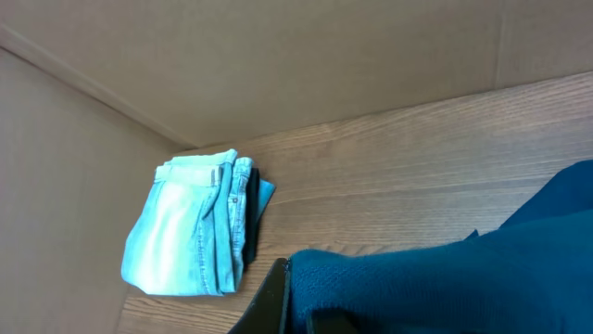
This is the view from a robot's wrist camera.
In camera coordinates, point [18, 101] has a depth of 55.0 centimeters.
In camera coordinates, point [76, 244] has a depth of 62.1 centimeters.
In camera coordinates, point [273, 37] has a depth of 44.2 centimeters.
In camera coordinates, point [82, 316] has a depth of 62.3 centimeters.
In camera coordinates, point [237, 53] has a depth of 47.8 centimeters.
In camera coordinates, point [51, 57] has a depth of 53.4 centimeters.
